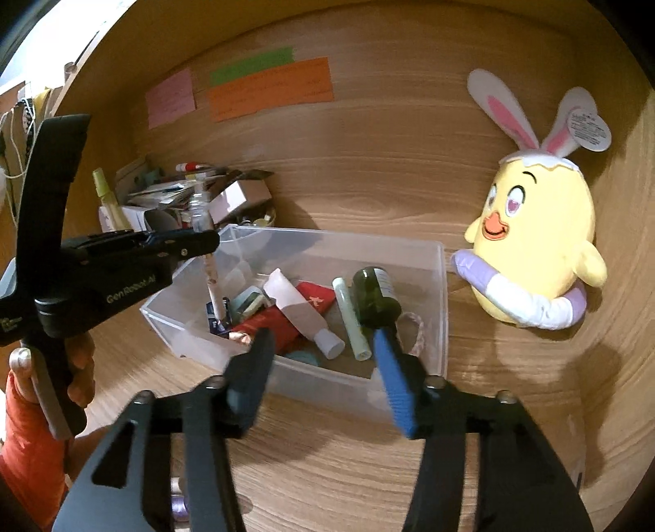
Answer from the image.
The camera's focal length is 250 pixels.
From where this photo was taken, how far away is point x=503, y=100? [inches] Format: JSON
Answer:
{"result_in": 6.7}
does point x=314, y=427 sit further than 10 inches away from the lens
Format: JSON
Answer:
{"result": false}
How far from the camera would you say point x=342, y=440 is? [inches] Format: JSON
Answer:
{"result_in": 6.5}
